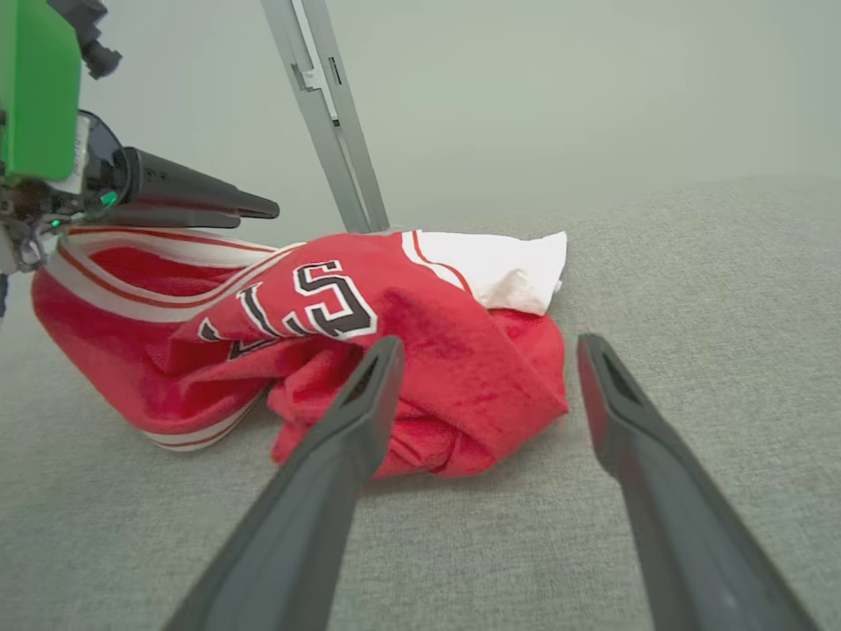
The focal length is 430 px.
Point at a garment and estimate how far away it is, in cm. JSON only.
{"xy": [196, 318], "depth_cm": 21.6}
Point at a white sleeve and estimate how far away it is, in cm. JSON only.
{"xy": [504, 268], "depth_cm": 24.8}
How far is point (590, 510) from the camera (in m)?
0.173
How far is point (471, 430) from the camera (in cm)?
16.5
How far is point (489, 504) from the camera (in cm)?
18.0
